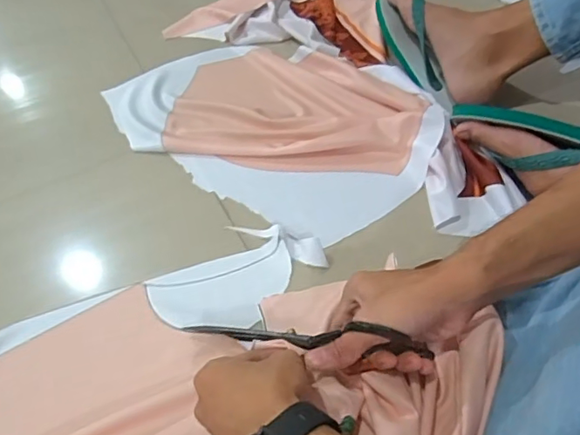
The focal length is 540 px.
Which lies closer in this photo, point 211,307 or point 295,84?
point 211,307

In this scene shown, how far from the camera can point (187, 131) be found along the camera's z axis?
2.383 feet

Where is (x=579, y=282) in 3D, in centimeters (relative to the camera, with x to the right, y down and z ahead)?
(25.4, 5.7, 45.5)

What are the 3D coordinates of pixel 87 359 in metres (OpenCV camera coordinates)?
(-0.183, 0.128, 0.530)

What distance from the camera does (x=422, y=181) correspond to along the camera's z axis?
61.5 centimetres

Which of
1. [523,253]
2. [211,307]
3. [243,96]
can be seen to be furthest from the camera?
[243,96]

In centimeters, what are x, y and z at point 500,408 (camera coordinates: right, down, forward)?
(16.8, 15.1, 42.7)

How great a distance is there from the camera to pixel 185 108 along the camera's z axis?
2.485ft

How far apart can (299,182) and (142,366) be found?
0.264m

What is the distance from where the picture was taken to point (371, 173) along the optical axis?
2.107ft

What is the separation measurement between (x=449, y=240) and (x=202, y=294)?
259 millimetres

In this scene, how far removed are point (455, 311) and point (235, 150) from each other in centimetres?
36.9

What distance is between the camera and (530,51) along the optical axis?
24.31 inches

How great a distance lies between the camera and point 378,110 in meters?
0.682

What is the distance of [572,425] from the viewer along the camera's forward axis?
0.343m

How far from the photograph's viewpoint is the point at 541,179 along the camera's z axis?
21.52 inches

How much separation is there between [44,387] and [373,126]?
1.436 ft

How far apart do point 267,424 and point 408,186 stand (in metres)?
0.360

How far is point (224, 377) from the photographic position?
393 mm

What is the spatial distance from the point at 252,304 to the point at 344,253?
0.351 feet

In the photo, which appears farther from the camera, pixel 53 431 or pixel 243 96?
pixel 243 96

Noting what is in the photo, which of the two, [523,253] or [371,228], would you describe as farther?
[371,228]

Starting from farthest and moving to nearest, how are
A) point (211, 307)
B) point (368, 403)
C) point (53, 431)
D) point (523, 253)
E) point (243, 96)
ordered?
point (243, 96), point (211, 307), point (53, 431), point (368, 403), point (523, 253)
